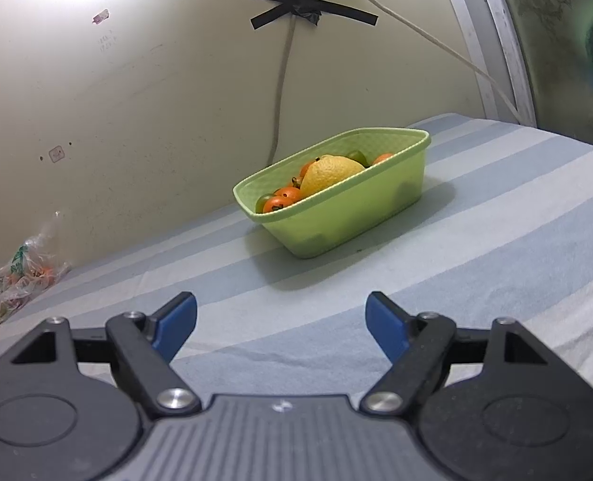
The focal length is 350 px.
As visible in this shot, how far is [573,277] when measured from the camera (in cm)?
14.5

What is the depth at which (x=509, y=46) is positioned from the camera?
41.6cm

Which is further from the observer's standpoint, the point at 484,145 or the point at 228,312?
the point at 484,145

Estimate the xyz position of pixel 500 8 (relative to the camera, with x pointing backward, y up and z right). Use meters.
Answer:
(-0.381, 0.343, 0.319)

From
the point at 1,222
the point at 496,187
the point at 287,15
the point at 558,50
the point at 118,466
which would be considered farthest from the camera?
the point at 1,222

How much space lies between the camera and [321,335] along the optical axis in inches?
7.92

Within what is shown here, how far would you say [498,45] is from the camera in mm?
437

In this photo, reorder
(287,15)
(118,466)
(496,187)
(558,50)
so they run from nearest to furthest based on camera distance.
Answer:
(118,466) < (496,187) < (558,50) < (287,15)

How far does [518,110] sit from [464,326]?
0.501 meters

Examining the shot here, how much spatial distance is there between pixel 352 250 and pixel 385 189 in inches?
2.11

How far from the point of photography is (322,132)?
1.753 ft

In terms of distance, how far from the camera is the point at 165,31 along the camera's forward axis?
1.463 ft

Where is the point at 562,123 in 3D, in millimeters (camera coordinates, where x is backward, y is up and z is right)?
(-400, 166, 409)

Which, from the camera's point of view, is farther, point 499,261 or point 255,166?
point 255,166

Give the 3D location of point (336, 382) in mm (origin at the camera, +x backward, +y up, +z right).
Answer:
(-168, -73, 21)

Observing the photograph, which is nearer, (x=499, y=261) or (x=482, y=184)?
(x=499, y=261)

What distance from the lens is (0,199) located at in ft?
1.740

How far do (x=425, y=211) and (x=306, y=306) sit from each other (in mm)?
125

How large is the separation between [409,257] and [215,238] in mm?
261

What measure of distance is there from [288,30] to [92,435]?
0.545 meters

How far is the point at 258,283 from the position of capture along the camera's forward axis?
28.2cm

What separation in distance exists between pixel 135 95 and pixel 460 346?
1.849 feet

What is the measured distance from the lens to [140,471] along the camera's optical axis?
3.9cm
